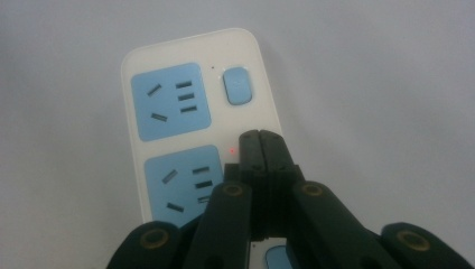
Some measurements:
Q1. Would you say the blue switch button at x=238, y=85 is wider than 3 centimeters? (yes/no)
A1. No.

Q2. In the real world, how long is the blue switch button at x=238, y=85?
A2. About 1.8 centimeters.

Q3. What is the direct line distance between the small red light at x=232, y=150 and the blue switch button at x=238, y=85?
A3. About 3.1 centimeters.

